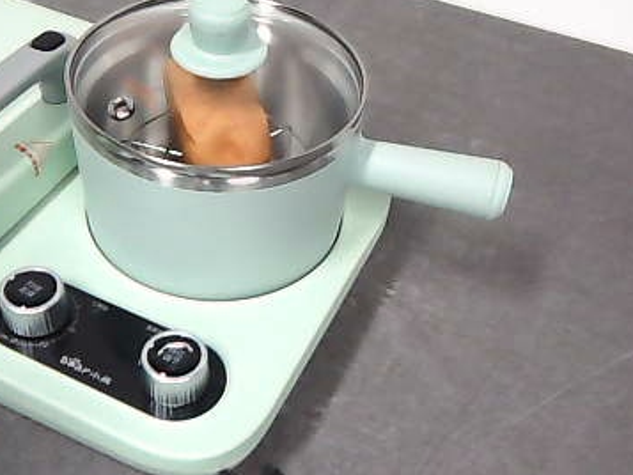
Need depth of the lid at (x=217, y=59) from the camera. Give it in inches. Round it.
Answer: 16 inches
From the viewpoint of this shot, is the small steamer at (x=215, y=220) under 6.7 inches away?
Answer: no
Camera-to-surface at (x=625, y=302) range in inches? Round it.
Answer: 21 inches
